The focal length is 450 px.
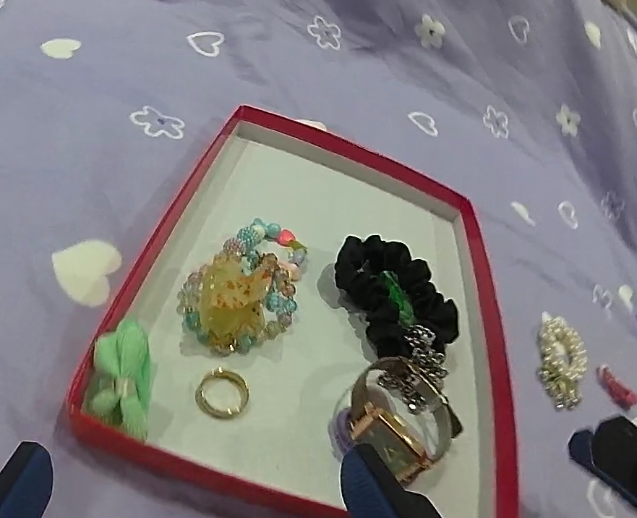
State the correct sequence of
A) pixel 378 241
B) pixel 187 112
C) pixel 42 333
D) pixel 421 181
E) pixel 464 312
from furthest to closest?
pixel 421 181 → pixel 187 112 → pixel 464 312 → pixel 378 241 → pixel 42 333

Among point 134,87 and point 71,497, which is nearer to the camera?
point 71,497

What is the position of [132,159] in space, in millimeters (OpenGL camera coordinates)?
(-119, 69, -275)

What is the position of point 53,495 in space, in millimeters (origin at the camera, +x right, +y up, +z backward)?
(-94, -87, -126)

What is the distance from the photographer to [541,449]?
0.837 ft

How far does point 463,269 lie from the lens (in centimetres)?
34.4

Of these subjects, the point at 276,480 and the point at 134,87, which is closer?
the point at 276,480

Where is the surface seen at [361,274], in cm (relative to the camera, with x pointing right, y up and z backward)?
(2.6, -0.9, -26.4)

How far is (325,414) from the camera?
20.9 centimetres

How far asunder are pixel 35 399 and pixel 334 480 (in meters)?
0.137

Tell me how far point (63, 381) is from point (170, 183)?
15.3cm

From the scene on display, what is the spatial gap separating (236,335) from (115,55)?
0.301m

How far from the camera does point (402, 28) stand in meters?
0.490

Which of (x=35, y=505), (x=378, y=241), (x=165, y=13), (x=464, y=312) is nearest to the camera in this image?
(x=35, y=505)

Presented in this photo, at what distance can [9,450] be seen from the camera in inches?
4.90

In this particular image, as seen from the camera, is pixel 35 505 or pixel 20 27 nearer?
pixel 35 505

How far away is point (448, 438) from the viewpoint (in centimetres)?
20.4

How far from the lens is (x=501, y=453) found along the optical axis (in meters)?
0.213

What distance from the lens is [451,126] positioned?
495 mm

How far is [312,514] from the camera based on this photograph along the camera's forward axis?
15.5cm

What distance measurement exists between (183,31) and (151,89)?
115 mm

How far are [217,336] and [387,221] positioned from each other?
192 millimetres

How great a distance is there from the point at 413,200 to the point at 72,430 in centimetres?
32.2
